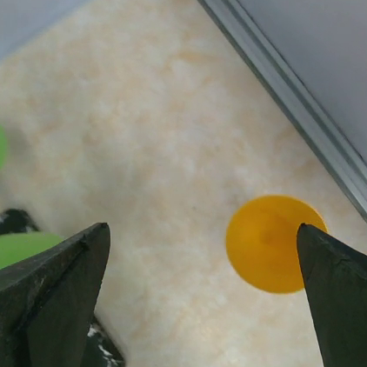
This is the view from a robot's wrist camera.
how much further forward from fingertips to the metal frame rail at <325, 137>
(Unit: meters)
0.261m
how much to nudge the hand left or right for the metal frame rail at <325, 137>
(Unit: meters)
Right by 0.158m
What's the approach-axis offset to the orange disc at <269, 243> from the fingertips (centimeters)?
6.3cm
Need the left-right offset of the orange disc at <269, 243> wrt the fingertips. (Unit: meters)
Right by 0.052m
